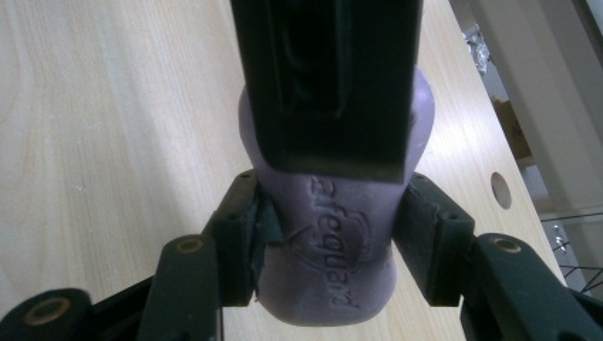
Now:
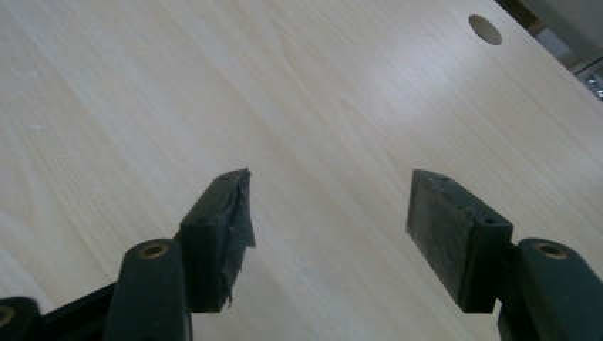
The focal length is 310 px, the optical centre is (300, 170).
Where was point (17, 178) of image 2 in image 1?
[38, 245]
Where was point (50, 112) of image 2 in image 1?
[97, 175]
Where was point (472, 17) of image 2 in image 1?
[495, 174]
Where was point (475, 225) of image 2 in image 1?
on the gripper
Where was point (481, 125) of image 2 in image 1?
hidden
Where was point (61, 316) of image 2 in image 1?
on the gripper
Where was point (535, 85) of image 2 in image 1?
hidden
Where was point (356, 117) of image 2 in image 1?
hidden
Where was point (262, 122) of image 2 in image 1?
hidden
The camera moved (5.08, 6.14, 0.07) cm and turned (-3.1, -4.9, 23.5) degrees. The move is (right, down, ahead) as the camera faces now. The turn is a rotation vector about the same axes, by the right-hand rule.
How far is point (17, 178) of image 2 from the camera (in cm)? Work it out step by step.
Same point in image 1: (38, 245)
Lens distortion: small
With the camera's turn undone = (38, 245) rotated by (3.1, 4.9, -23.5) degrees = (127, 309)
Parallax in y = 309 - 178 = 131 px
Pixels from centre = 309 - 170 = 139 px
Depth = (focal length * move down - pixels from centre * move ahead) / parallax = (310 * 6.14 - 139 * 0.07) / 131 = (1903.4 - 9.73) / 131 = 1893.67 / 131 = 14.5 cm
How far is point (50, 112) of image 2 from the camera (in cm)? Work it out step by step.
Same point in image 1: (97, 175)
Lens distortion: small
With the camera's turn undone = (97, 175) rotated by (3.1, 4.9, -23.5) degrees = (148, 230)
Parallax in y = 230 - 112 = 118 px
Pixels from centre = 230 - 170 = 60 px
Depth = (focal length * move down - pixels from centre * move ahead) / parallax = (310 * 6.14 - 60 * 0.07) / 118 = (1903.4 - 4.2) / 118 = 1899.2 / 118 = 16.1 cm
